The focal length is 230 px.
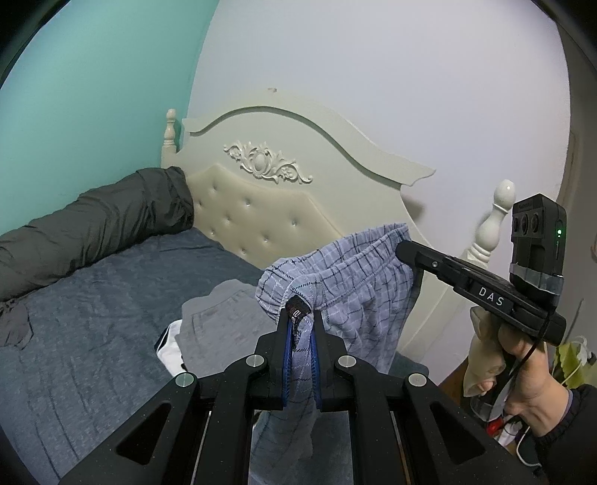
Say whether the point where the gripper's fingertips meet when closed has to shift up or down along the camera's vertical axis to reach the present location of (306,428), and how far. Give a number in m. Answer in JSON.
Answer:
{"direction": "down", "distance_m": 0.062}

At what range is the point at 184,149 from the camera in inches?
35.34

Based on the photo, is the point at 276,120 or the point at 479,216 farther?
the point at 276,120

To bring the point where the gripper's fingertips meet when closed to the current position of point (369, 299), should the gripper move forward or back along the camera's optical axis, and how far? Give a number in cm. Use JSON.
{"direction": "forward", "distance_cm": 2.8}

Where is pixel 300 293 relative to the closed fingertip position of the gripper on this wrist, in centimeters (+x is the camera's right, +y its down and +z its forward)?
(0.0, -1.4, -0.3)

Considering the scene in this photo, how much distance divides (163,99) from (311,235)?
3.440 ft

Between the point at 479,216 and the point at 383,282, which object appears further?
the point at 479,216

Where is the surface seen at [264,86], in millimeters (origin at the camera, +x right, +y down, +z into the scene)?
(-132, -628, 692)

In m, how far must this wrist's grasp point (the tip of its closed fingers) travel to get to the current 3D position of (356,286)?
0.05

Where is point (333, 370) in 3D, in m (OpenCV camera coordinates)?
(0.012, 0.040, 0.073)

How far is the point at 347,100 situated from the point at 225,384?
0.73m

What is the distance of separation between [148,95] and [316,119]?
0.92 meters

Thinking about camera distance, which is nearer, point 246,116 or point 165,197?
point 246,116

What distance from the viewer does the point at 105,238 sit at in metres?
0.67

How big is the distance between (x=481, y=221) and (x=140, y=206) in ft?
3.87

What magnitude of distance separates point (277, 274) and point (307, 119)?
1.837ft

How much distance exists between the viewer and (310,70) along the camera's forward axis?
1.915 ft

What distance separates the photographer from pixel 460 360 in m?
0.61

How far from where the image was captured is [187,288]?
70.7 cm

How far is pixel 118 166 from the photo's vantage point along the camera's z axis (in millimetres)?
816

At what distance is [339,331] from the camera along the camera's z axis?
140mm

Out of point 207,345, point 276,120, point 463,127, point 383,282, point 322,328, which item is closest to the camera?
point 322,328

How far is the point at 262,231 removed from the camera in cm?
76.8

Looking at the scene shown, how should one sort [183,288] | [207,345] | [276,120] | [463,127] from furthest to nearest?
[183,288]
[276,120]
[463,127]
[207,345]

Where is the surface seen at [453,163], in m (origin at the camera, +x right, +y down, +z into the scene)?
(0.402, -0.239, 0.476)

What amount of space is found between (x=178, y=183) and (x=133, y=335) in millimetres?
652

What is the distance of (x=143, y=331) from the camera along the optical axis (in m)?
0.52
